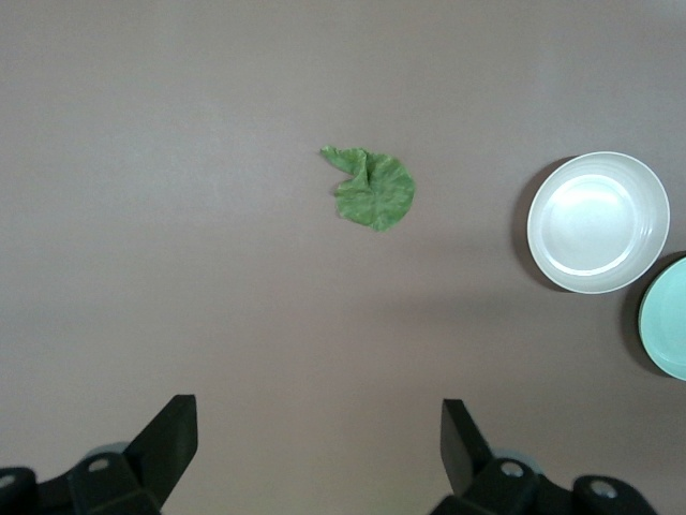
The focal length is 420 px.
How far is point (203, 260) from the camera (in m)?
0.608
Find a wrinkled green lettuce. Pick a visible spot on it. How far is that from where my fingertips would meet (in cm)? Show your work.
Where the fingertips would meet: pixel (320, 419), depth: about 16.4 cm
Wrinkled green lettuce: pixel (372, 188), depth: about 58.9 cm
Ahead = object depth - fingertip depth = 58.9 - 16.4 = 42.5 cm
Right of the fingertips: about 4.7 cm
Down from the fingertips: about -16.7 cm
Straight-line distance = sqrt(ahead^2 + right^2 + down^2) = sqrt(42.5^2 + 4.7^2 + (-16.7)^2) = 45.9 cm
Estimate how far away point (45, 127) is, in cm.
58.0
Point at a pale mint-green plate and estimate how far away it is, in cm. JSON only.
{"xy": [670, 319], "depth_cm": 61.4}
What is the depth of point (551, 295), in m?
0.615
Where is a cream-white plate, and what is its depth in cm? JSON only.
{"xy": [597, 221], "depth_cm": 59.4}
